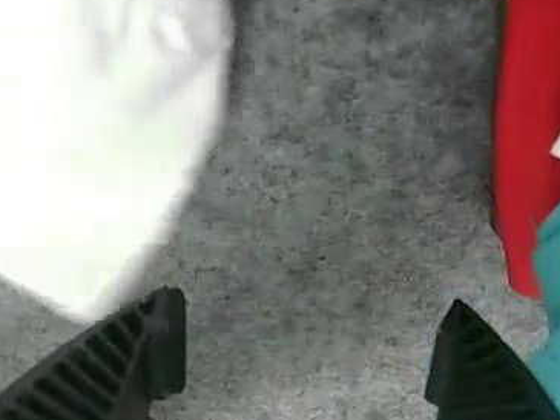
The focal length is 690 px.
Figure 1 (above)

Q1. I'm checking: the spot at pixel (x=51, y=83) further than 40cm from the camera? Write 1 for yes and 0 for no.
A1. 0

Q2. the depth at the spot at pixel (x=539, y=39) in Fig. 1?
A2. ~14.2cm.

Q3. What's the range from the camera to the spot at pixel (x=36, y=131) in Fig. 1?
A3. ~19.0cm.

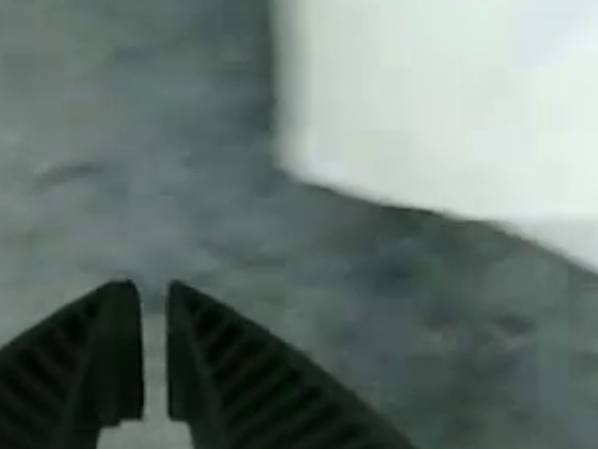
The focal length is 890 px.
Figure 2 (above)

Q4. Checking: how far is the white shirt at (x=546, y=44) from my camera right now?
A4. ~21.5cm.

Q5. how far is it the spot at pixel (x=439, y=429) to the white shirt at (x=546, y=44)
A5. ~10.0cm.

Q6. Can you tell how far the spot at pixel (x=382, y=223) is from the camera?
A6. ~22.5cm.

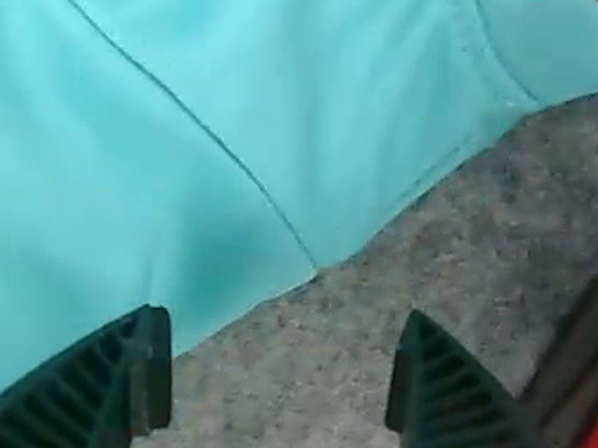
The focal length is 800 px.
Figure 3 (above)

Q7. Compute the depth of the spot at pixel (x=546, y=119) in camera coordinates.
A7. ~17.4cm.

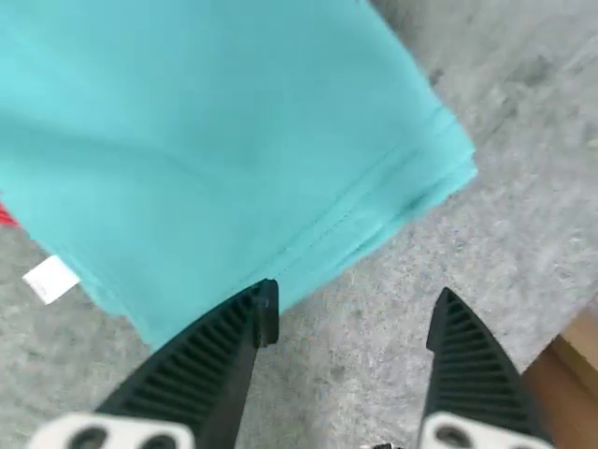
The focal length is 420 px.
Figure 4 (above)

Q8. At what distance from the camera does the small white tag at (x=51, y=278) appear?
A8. ~15.9cm.

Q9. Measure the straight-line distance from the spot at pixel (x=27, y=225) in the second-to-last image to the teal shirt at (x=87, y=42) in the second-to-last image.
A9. ~3.6cm.

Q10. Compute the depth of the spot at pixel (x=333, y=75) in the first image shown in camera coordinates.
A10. ~18.3cm.

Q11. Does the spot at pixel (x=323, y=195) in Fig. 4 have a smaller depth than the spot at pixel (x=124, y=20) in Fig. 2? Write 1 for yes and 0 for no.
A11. 1

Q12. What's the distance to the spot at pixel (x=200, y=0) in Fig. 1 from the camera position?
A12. ~17.2cm.

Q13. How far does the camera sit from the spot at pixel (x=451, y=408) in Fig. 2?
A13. ~23.8cm.

